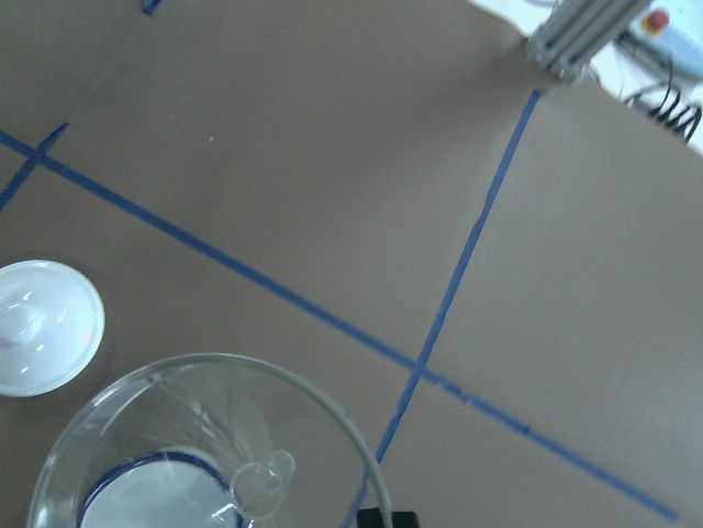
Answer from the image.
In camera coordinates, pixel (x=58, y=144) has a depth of 45.5 centimetres.
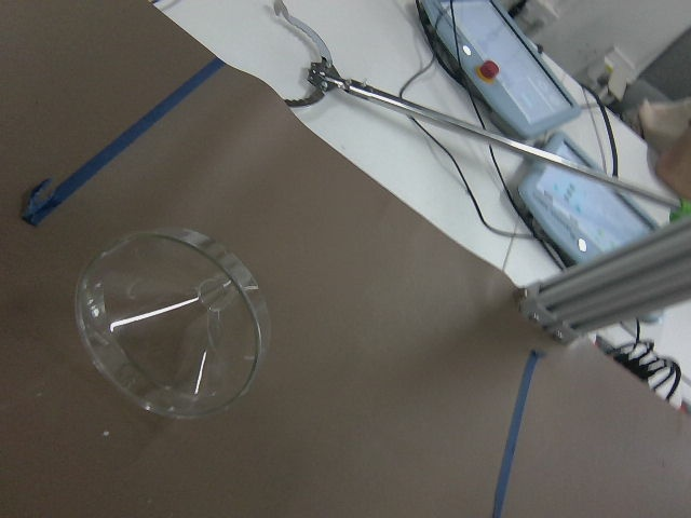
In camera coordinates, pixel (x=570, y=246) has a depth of 70.8 centimetres.
